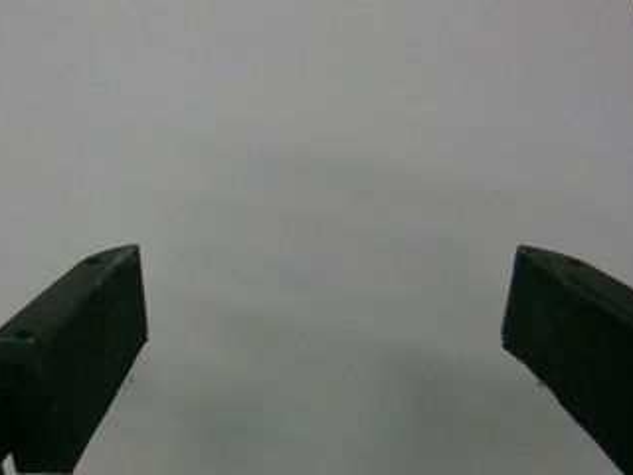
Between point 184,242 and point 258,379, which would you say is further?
point 184,242

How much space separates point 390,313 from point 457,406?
31 millimetres

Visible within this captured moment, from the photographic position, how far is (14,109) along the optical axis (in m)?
0.168

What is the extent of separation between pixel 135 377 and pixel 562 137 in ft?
0.605

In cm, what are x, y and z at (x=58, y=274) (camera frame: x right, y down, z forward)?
(-8.2, 1.2, 13.0)

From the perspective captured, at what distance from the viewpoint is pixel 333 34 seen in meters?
0.213

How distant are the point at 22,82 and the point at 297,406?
17.8cm

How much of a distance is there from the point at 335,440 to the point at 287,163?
9.7 centimetres

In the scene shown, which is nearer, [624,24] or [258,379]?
[258,379]

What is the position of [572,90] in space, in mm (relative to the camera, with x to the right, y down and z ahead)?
(116, -67, 202)

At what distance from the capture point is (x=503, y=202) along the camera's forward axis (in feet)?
0.531

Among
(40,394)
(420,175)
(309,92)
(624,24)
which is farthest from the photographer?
(624,24)

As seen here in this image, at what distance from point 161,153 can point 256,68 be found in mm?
64

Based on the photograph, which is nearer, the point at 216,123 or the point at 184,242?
the point at 184,242

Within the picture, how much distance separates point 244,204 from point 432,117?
3.54 inches

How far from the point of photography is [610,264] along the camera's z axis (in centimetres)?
15.1

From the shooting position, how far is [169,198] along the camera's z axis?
150 mm

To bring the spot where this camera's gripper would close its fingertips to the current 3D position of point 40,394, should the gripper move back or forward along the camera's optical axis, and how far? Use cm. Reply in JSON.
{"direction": "back", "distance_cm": 5.6}

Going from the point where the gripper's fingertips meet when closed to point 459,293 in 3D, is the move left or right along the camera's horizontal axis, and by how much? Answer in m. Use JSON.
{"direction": "right", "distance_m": 0.045}

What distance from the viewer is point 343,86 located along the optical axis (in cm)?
19.2

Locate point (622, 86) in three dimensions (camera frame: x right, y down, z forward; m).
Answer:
(0.140, -0.070, 0.206)

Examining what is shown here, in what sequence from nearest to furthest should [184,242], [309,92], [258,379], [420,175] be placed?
[258,379] < [184,242] < [420,175] < [309,92]

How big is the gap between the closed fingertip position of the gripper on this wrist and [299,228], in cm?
3.7

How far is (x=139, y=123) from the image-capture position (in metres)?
0.169

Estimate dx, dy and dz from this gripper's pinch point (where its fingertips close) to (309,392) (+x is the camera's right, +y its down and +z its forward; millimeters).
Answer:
(-3, 36, 6)

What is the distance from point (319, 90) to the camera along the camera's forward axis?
189 mm

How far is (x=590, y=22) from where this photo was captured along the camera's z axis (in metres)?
0.235
